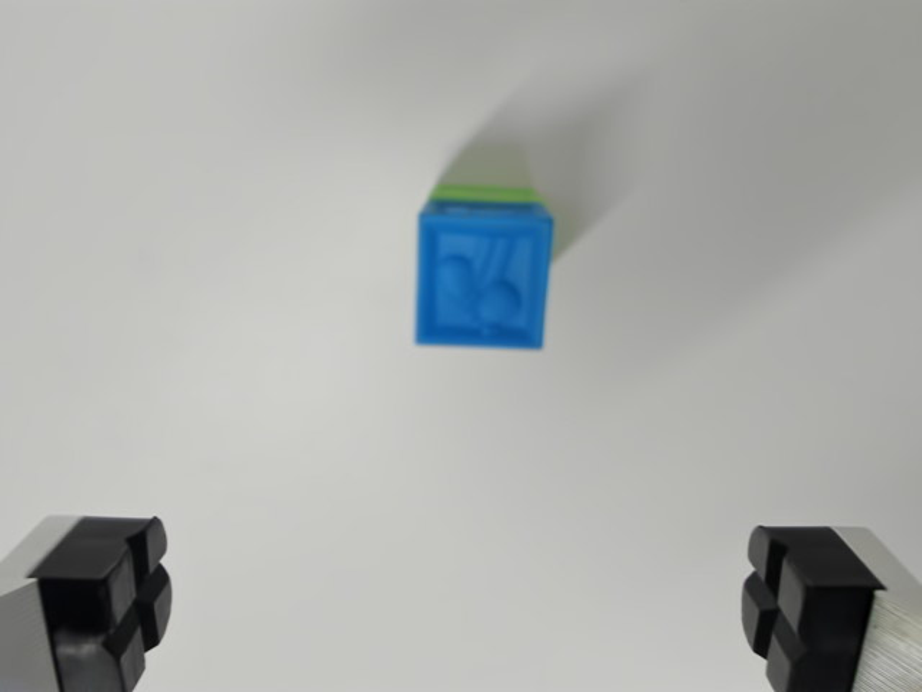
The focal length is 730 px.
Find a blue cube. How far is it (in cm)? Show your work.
Position in the image: (484, 237)
Endpoints: (419, 264), (548, 269)
Size in pixels = √((548 - 419)² + (269 - 264)²) = 129 px
True size ≈ 5.2 cm
Depth = focal length × true size / size in pixels = 730 × 5.2 / 129 = 29.4 cm
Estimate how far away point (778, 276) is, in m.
0.396
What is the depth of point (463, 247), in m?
0.291
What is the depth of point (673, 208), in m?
0.386
